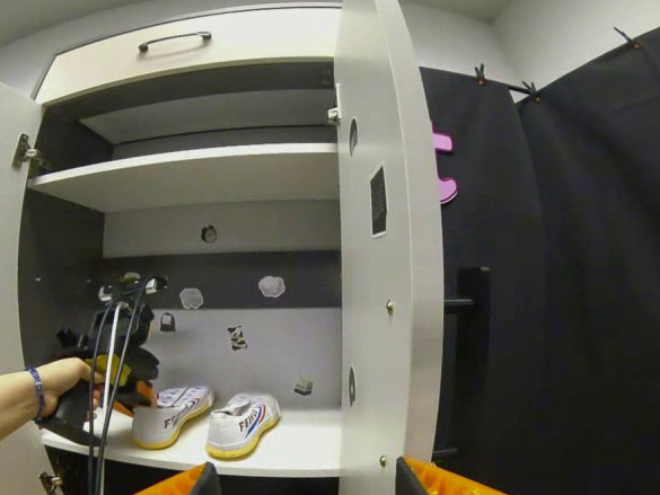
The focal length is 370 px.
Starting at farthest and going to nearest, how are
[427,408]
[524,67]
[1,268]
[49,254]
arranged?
[524,67] > [49,254] > [1,268] > [427,408]

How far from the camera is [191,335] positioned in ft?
2.234

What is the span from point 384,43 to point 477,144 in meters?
0.865

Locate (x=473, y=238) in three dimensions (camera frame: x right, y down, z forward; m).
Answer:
(0.370, -0.036, 0.877)

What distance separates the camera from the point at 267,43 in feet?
1.473

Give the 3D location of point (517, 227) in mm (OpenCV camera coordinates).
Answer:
(516, -81, 896)

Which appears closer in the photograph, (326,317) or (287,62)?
(287,62)

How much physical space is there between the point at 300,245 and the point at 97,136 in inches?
20.63

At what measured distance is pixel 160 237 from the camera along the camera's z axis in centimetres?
70.2

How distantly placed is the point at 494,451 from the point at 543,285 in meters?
0.552

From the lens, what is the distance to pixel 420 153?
0.161 meters

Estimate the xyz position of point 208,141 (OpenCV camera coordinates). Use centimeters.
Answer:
(-25.3, -26.7, 71.2)

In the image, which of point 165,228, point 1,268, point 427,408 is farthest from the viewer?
point 165,228

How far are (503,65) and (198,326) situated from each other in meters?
1.883

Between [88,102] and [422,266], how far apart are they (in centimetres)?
62.0

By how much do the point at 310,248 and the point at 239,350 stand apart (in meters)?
0.278

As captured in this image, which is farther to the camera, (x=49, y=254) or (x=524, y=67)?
(x=524, y=67)

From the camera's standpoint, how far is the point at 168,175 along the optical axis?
19.95 inches

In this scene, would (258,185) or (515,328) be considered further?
(515,328)

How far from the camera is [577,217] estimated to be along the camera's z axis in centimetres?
81.1

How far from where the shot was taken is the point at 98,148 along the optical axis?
0.636 m

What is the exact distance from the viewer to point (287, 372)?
2.255 ft

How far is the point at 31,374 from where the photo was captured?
0.280 metres
